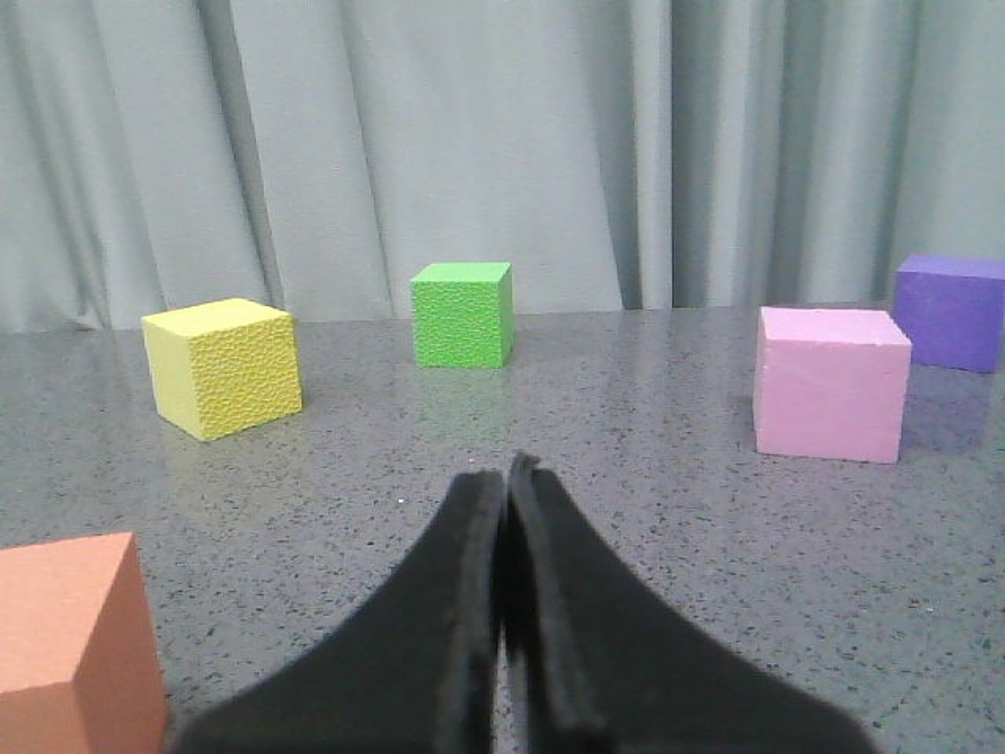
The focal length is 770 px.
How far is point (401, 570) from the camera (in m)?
0.09
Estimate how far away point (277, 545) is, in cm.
31.7
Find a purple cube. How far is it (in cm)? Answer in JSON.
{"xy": [950, 299], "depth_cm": 48.1}
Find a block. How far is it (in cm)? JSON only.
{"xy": [225, 373], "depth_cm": 42.0}
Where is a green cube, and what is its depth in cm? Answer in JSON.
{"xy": [462, 299], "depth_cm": 50.7}
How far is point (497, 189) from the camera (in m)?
0.64
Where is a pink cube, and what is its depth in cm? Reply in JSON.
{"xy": [833, 365], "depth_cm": 36.1}
